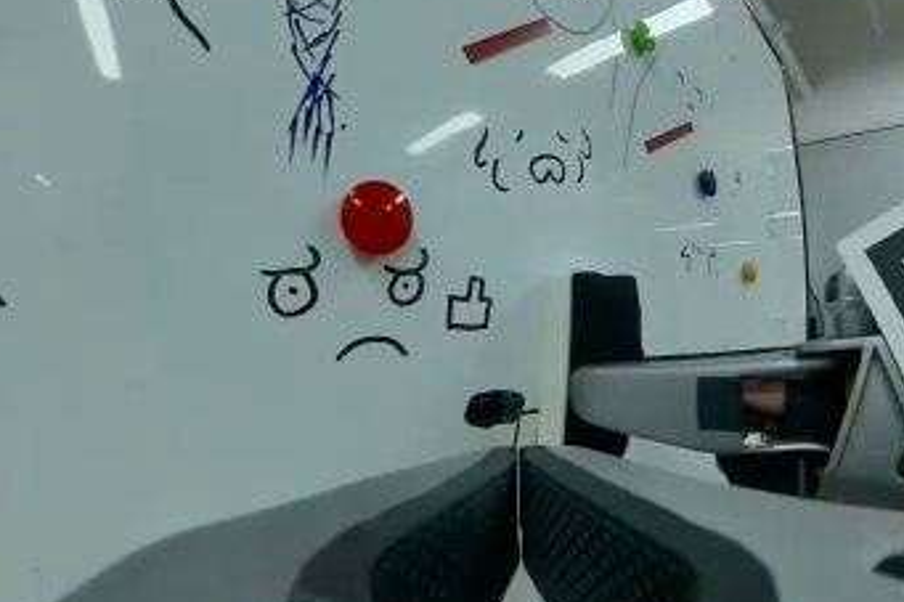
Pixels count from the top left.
How wide is the red magnet at 375,213, for grasping purposes?
(1) 0.028 m
(2) 0.041 m
1
So how far away from us is the red magnet at 375,213 in this picture?
(1) 0.149 m
(2) 0.212 m
1
